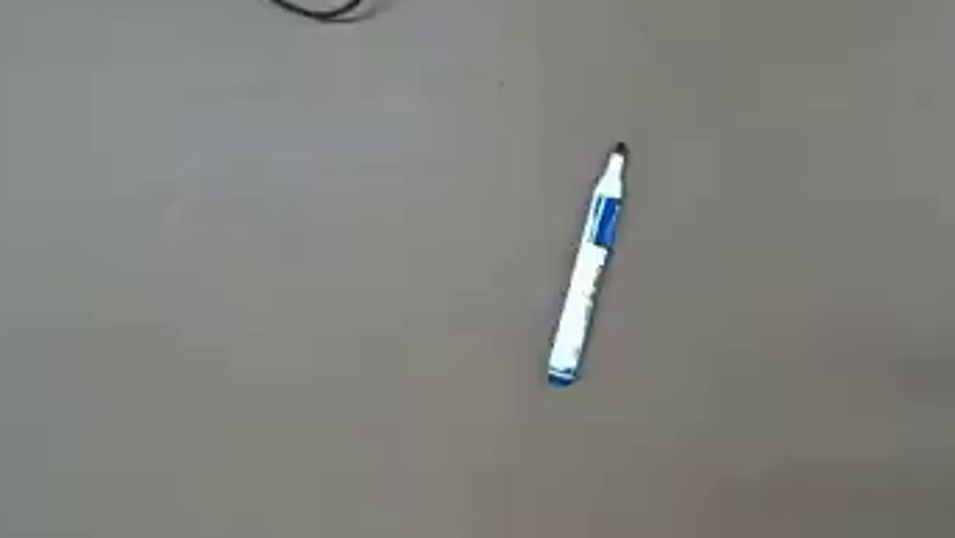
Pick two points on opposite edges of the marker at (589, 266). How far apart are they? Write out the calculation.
Real size: about 13.5 cm
Opposite edges: (559, 382), (622, 145)
Apparent size = sqrt((622 - 559)^2 + (382 - 145)^2) = 245 px
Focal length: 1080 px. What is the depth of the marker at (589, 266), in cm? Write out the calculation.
Distance = focal length * real size / apparent size = 1080 * 13.5 / 245 = 59.5 cm
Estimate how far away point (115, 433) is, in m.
0.63
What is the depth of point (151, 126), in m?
0.61
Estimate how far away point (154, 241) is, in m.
0.61
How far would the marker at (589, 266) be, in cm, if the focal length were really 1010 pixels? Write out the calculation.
Distance = focal length * real size / apparent size = 1010 * 13.5 / 245 = 55.7 cm
